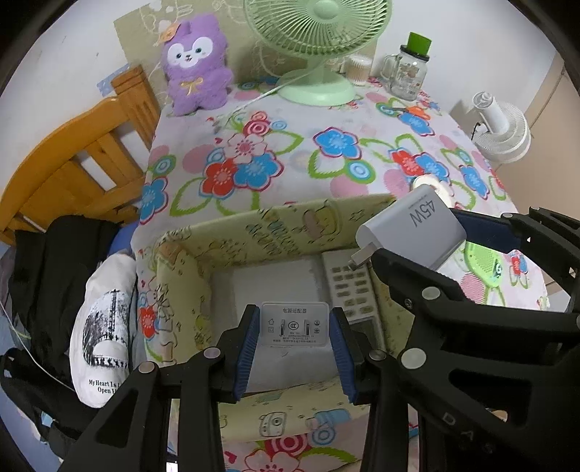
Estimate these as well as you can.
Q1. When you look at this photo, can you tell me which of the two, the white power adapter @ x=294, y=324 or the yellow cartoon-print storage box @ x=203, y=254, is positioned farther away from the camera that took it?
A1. the yellow cartoon-print storage box

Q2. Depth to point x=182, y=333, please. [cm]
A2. 14.6 cm

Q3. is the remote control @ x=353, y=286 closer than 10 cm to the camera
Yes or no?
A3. no

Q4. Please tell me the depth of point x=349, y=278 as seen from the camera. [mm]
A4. 214 mm

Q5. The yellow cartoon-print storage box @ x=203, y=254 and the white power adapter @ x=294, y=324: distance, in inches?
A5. 4.4 in

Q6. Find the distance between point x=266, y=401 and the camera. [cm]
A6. 14.8 cm

